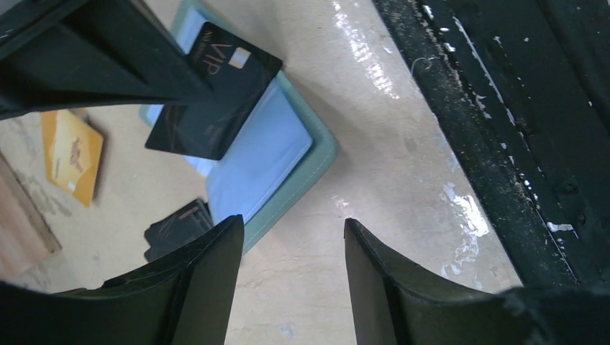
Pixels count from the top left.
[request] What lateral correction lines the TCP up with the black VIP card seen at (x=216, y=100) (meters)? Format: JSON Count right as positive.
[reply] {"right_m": -0.047}
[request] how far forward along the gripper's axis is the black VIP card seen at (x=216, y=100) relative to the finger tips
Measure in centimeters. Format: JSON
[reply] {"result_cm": 7.4}
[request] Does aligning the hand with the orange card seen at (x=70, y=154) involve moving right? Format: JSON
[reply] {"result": false}
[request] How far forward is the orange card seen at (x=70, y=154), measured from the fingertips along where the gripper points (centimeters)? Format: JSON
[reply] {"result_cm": 12.4}
